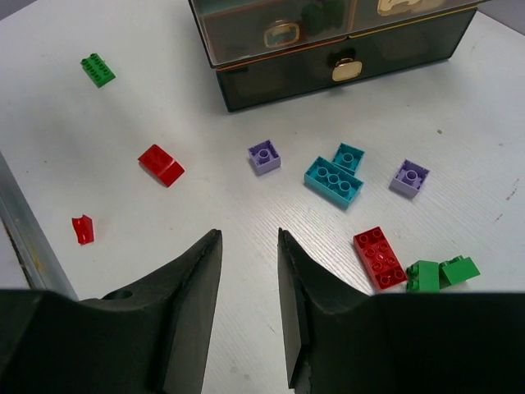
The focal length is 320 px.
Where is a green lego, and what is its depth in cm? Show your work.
Location: (423, 272)
Edges: (408, 276), (439, 276)
Apparent size = 439 - 408 = 31 px
Real size: about 3.0 cm
Distance from the camera = focal length * real size / apparent size = 320 * 3.0 / 31 = 31.0 cm
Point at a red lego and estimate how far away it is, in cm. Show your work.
Location: (378, 258)
Edges: (365, 231), (392, 285)
Apparent size = sqrt((392 - 365)^2 + (285 - 231)^2) = 60 px
Real size: about 6.3 cm
Distance from the camera = focal length * real size / apparent size = 320 * 6.3 / 60 = 33.6 cm
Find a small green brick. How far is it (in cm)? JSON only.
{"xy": [93, 65], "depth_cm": 51.9}
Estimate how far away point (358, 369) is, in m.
0.040
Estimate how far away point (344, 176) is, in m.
0.387
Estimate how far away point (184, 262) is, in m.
0.103
